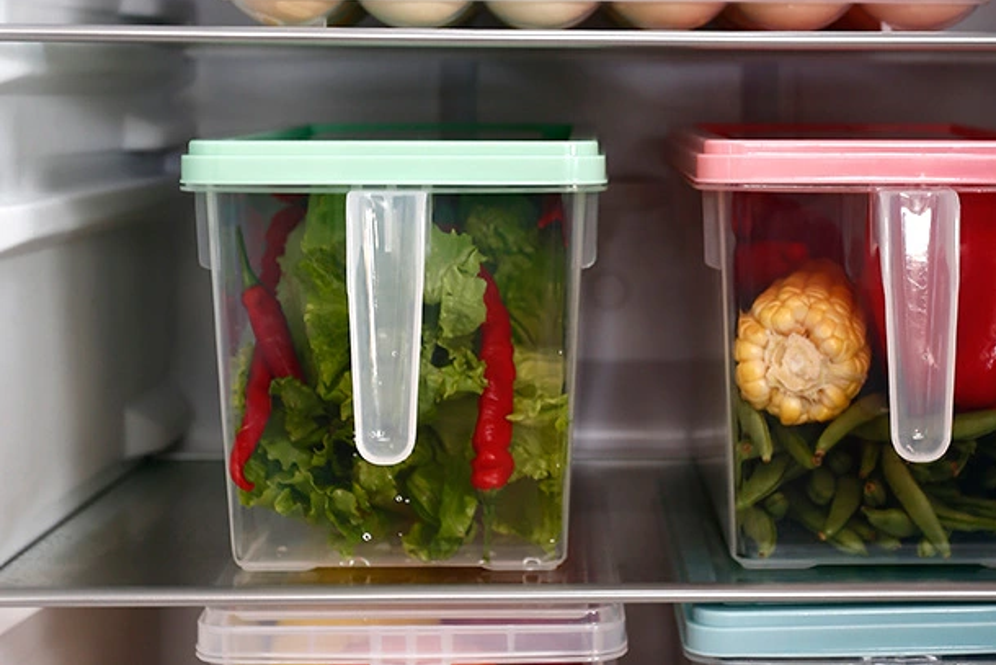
| the pink lid at pixel 885,157 z-depth | 819mm |
| the plastic container with vegetables at pixel 897,339 depth | 820mm |
| farther target (the spot at pixel 978,87, the blue lid at pixel 892,631) | The spot at pixel 978,87 |
| distance between the green lettuce at pixel 444,391 and the spot at pixel 283,262 | 76mm |
| the green lettuce at pixel 444,391 camera depth | 825mm |
